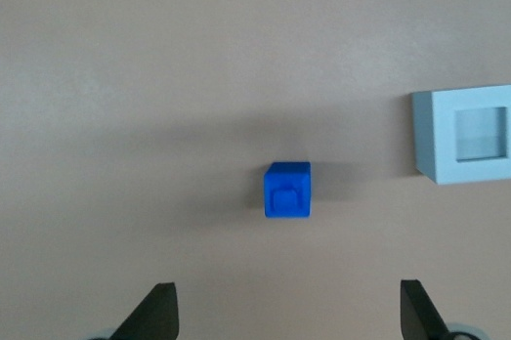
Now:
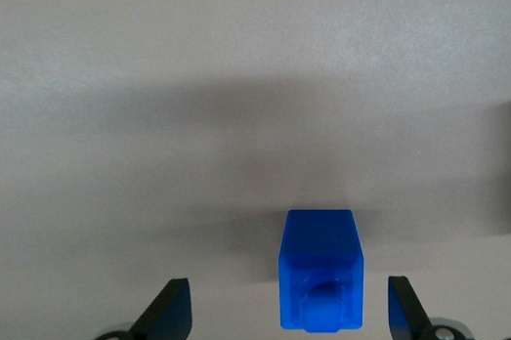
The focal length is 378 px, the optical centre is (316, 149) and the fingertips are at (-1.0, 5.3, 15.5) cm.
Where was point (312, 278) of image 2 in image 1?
[280, 186]
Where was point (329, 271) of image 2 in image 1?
[290, 180]
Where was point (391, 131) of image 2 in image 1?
[332, 114]
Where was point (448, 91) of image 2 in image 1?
[364, 90]
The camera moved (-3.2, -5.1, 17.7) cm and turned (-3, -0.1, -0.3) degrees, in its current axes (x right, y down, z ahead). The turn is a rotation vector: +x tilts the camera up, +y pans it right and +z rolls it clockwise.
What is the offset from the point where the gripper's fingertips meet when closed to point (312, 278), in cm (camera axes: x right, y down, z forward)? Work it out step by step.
In image 1: (280, 186)
Lens distortion: small
Corrected for the turn = (280, 186) rotated by (3, 0.1, 0.3) degrees = (281, 166)
Disparity in y = 166 - 278 = -112 px
Pixels from centre = 166 - 149 = 17 px
Depth = (focal length * move down - pixels from centre * move ahead) / disparity = (378 * (-5.1) - 17 * 17.7) / (-112) = (-1927.8 - 300.9) / (-112) = -2228.7 / (-112) = 19.9 cm
Right of the camera = (x - centre x) * depth / focal length = (312 - 316) * 19.9 / 378 = -0.2 cm
Down from the camera = (y - centre y) * depth / focal length = (278 - 149) * 19.9 / 378 = 6.8 cm
Offset = (right, down, depth) - fingertips = (-0.2, 6.8, 19.9) - (-1.0, 5.3, 15.5) = (0.8, 1.5, 4.4) cm
Between the fingers? no
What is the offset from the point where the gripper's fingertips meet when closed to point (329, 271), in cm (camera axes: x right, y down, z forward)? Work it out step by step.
In image 1: (290, 180)
Lens distortion: small
Corrected for the turn = (290, 180) rotated by (3, 0.1, 0.3) degrees = (291, 160)
Disparity in y = 160 - 271 = -111 px
Pixels from centre = 160 - 149 = 11 px
Depth = (focal length * move down - pixels from centre * move ahead) / disparity = (378 * (-5.1) - 11 * 17.7) / (-111) = (-1927.8 - 194.7) / (-111) = -2122.5 / (-111) = 19.1 cm
Right of the camera = (x - centre x) * depth / focal length = (329 - 316) * 19.1 / 378 = 0.7 cm
Down from the camera = (y - centre y) * depth / focal length = (271 - 149) * 19.1 / 378 = 6.2 cm
Offset = (right, down, depth) - fingertips = (0.7, 6.2, 19.1) - (-1.0, 5.3, 15.5) = (1.7, 0.9, 3.6) cm
Between the fingers? no
